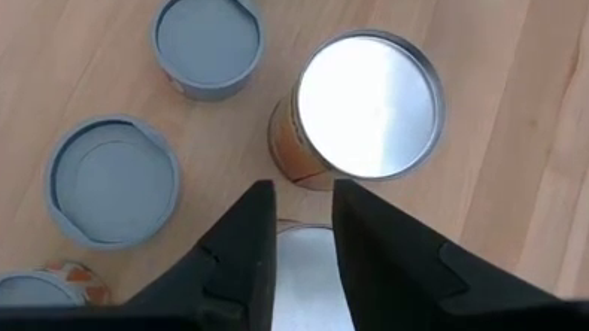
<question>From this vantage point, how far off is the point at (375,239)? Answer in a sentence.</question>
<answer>The point at (375,239) is at a depth of 81 mm.</answer>
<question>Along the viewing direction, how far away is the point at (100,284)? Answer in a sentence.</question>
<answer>Measured from the camera, the point at (100,284) is 266 mm away.</answer>
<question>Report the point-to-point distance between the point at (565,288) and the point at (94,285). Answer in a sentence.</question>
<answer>A straight line from the point at (565,288) to the point at (94,285) would be 328 mm long.</answer>
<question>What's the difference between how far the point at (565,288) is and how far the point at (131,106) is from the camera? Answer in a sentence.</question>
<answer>With the point at (131,106) set to zero depth, the point at (565,288) sits at 83 mm.</answer>
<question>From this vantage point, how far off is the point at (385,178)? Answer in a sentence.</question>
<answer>The camera sees the point at (385,178) at a depth of 211 mm.</answer>
